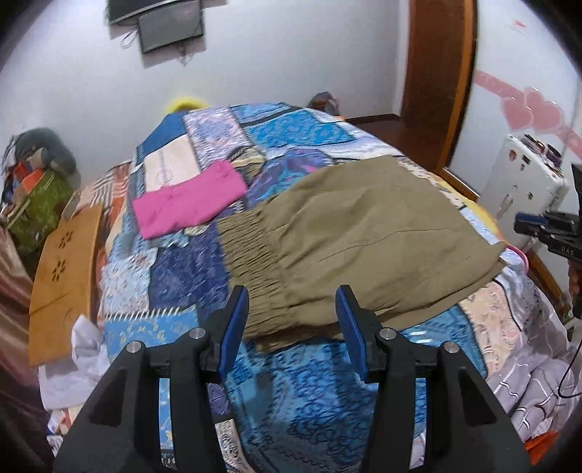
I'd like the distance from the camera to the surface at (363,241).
0.224 meters
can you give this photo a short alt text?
robot gripper over clothes on a patchwork bed
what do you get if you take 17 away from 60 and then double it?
you get 86, since 60 minus 17 is 43 and twice that is 86.
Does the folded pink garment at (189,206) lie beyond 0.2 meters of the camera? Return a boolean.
true
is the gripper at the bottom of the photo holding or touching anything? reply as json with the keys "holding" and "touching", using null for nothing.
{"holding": null, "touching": null}
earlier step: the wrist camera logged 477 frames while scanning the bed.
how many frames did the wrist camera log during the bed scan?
it logged 477 frames.
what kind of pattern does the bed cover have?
it's a patchwork of mostly blue and white pieces with paisley-like swirls.
